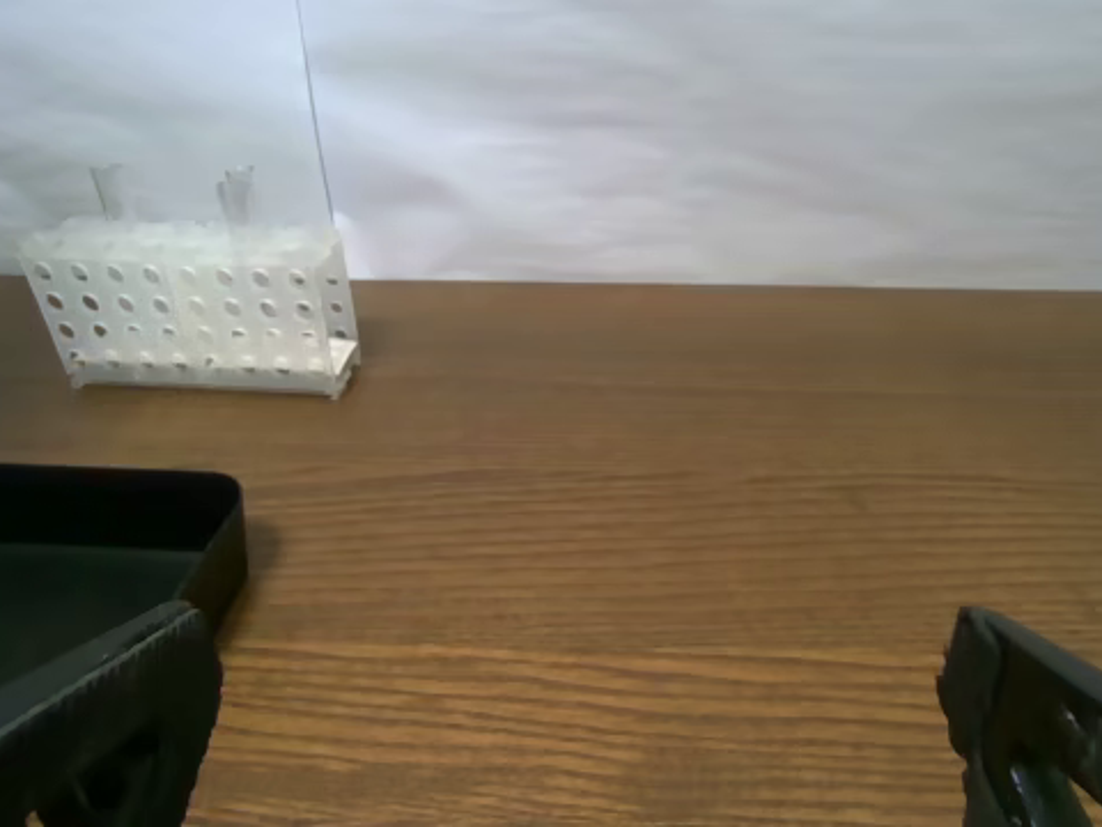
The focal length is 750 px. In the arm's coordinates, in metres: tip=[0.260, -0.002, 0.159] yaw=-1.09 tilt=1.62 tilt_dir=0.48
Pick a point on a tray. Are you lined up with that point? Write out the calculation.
Tray: at (5, 573)
Going straight down, the gripper lands: below the image
Error right in the image: about -0.272 m
Error up in the image: about 0.164 m
Image right, in the arm's axes = (cos(yaw), sin(yaw)) = (cos(-1.09), sin(-1.09)) = (0.462, -0.887)
Image up, in the arm's axes = (-sin(yaw), cos(yaw)) = (0.887, 0.462)
Move = error right * image right + error up * image up = -0.272 * (0.462, -0.887) + 0.164 * (0.887, 0.462) = (0.020, 0.317) m
Target = tip + move = (0.260, -0.002) + (0.020, 0.317) = (0.280, 0.315) m
Distance to move = sqrt(0.020^2 + 0.317^2) = 0.318 m
Lined up (within 0.02 m)? 0.318 >= 0.02, so no
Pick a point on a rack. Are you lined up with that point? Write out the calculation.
Rack: at (191, 311)
Going straight down, the gripper lands: below the image
Error right in the image: about -0.254 m
Error up in the image: about 0.328 m
Image right, in the arm's axes = (cos(yaw), sin(yaw)) = (cos(-1.09), sin(-1.09)) = (0.462, -0.887)
Image up, in the arm's axes = (-sin(yaw), cos(yaw)) = (0.887, 0.462)
Move = error right * image right + error up * image up = -0.254 * (0.462, -0.887) + 0.328 * (0.887, 0.462) = (0.174, 0.377) m
Target = tip + move = (0.260, -0.002) + (0.174, 0.377) = (0.434, 0.375) m
Distance to move = sqrt(0.174^2 + 0.377^2) = 0.415 m
Lined up (within 0.02 m)? 0.415 >= 0.02, so no
